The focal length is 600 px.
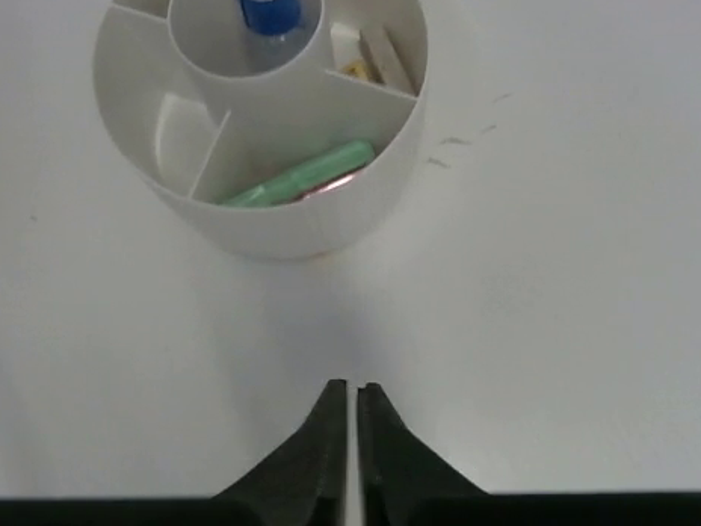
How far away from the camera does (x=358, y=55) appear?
0.364m

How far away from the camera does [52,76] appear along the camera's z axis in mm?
374

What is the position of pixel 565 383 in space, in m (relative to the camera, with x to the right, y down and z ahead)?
(0.113, 0.063, 0.304)

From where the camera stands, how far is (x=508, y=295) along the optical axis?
32.0cm

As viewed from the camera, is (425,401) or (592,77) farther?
(592,77)

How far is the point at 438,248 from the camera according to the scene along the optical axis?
32.9 cm

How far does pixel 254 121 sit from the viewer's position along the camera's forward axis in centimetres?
25.9

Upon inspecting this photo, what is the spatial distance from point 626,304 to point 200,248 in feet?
0.773

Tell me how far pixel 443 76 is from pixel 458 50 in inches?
0.78

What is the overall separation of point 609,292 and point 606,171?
2.79 inches

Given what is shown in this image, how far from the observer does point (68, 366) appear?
1.051 feet

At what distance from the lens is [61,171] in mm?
355

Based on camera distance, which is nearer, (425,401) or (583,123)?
(425,401)

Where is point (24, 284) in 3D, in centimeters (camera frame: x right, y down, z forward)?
(-18.3, 1.3, 33.5)

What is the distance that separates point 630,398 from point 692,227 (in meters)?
0.103

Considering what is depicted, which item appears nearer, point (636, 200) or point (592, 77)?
point (636, 200)

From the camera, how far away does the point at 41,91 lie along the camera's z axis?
37.2cm
